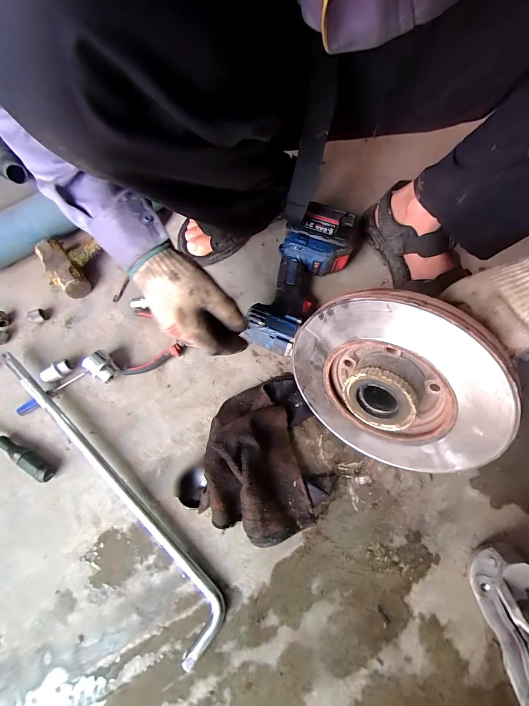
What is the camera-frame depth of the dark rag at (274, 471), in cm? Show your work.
Edges: (269, 379), (269, 547)
Real size across the view ≈ 24.1 cm
Size in pixels = 547 - 379 = 168 px
Focal length ≈ 290 px
Depth = focal length * real size / size in pixels = 290 * 24.1 / 168 = 41.6 cm
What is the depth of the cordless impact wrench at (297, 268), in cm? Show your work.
Edges: (334, 208), (268, 350)
Real size across the view ≈ 26.6 cm
Size in pixels = sqrt((334 - 268)^2 + (350 - 208)^2) = 157 px
Depth = focal length * real size / size in pixels = 290 * 26.6 / 157 = 49.1 cm
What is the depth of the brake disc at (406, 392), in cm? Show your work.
Edges: (294, 378), (519, 379)
Real size across the view ≈ 27.0 cm
Size in pixels = sqrt((519 - 294)^2 + (379 - 378)^2) = 225 px
Depth = focal length * real size / size in pixels = 290 * 27.0 / 225 = 34.8 cm
